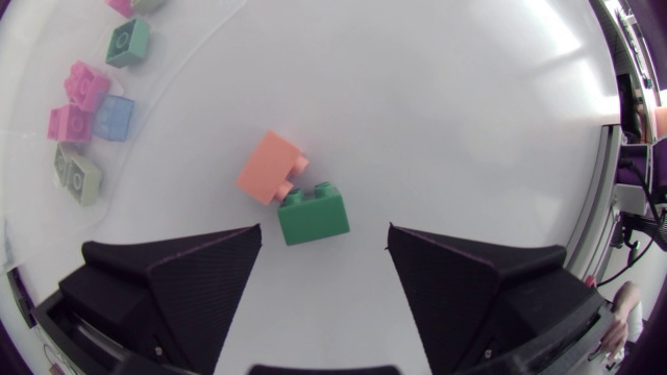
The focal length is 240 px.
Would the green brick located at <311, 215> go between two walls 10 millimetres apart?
No.
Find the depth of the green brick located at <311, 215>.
It's 10.9 centimetres away.
